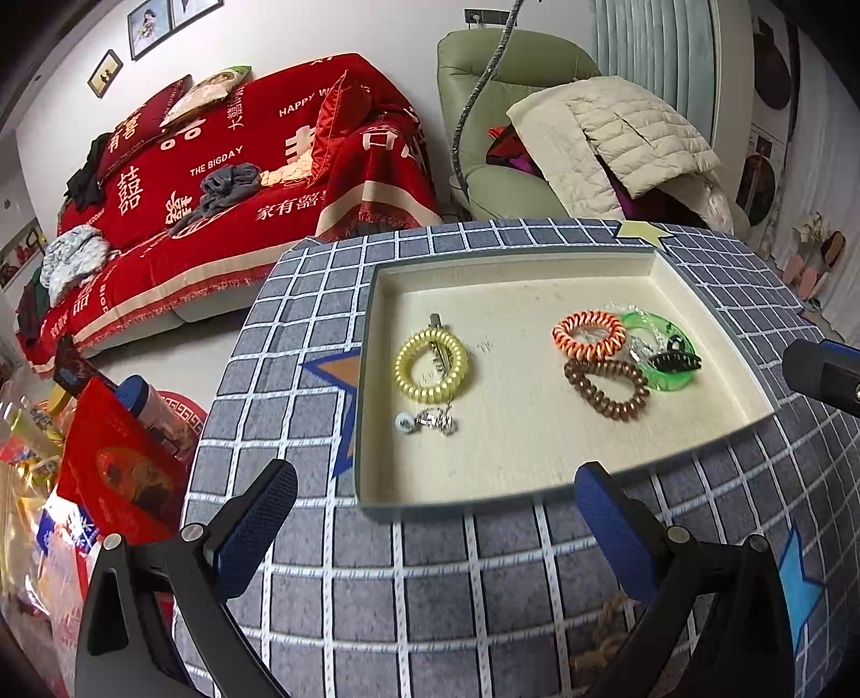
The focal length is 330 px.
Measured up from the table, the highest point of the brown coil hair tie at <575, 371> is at 2.7 centimeters.
